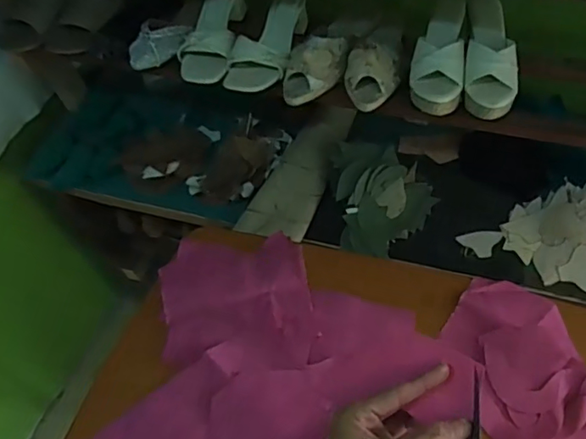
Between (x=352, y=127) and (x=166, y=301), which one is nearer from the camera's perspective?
(x=166, y=301)

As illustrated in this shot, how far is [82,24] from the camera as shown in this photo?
1145mm

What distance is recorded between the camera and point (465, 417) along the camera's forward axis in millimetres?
411

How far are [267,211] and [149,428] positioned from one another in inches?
17.44

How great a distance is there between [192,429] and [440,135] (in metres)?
0.757

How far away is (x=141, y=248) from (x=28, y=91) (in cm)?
44.5

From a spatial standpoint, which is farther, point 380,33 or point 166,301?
point 380,33

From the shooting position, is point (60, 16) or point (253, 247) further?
point (60, 16)

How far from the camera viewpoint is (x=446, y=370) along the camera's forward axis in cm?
42.6

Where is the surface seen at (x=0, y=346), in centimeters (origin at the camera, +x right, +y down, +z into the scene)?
(-68.1, 30.5, 142.8)

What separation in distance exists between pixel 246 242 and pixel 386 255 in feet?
0.836

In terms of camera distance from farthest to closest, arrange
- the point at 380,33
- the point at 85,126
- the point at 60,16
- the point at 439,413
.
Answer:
1. the point at 85,126
2. the point at 60,16
3. the point at 380,33
4. the point at 439,413

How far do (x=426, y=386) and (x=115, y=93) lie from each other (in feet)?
3.645

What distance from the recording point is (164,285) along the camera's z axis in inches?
34.65

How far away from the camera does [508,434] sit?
2.261 ft

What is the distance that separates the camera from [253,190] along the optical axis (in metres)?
1.131

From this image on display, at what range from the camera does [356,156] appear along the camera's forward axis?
1.044 m

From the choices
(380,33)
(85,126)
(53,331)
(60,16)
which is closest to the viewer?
(380,33)

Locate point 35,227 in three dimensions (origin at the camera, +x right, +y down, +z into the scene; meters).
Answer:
(-0.593, 0.022, 1.413)

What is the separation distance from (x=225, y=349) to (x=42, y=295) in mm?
859

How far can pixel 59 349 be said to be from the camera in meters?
1.581

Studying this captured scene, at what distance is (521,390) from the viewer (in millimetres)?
709

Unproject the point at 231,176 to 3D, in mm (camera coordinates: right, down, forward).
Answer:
(-111, -82, 1122)
